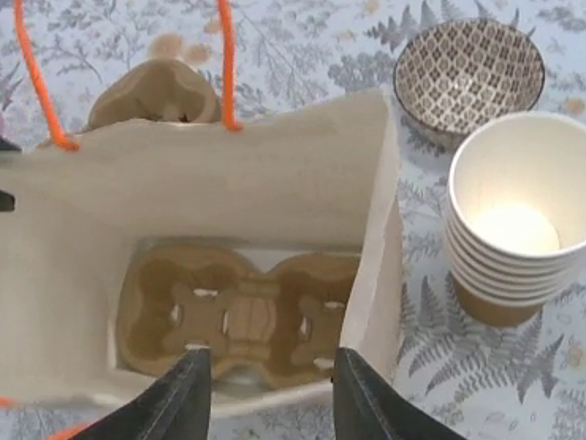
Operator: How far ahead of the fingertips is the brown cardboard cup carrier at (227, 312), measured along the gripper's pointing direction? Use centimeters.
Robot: In the pointing direction, the distance still to close between the jaws and the brown cardboard cup carrier at (227, 312) is 20.7 centimeters.
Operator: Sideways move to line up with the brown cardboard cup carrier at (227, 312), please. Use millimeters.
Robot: Centering the tool tip on the brown cardboard cup carrier at (227, 312) calls for a sideways translation of 37 millimeters left.
